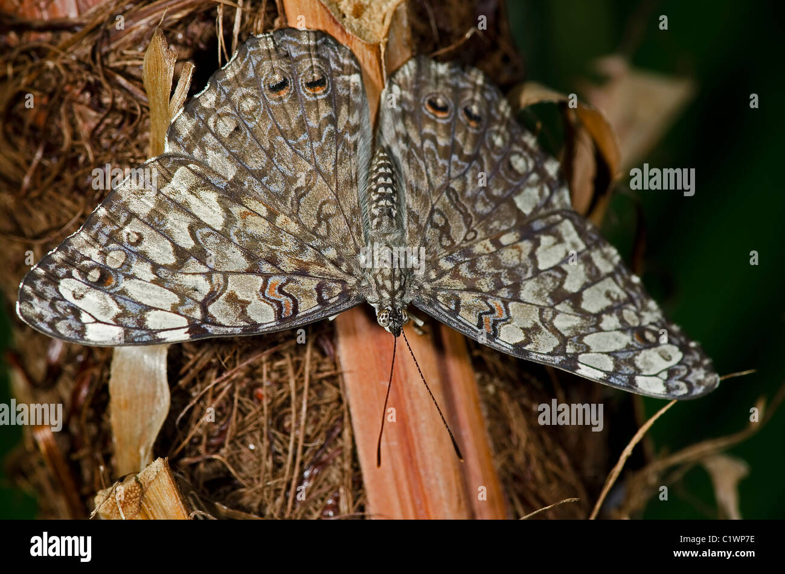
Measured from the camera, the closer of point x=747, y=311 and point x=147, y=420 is point x=147, y=420.
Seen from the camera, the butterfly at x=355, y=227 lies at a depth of 87 mm.
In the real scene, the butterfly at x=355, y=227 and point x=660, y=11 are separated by 52 mm, point to point.
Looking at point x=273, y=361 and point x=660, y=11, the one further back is point x=660, y=11.
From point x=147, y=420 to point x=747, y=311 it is 68 mm.
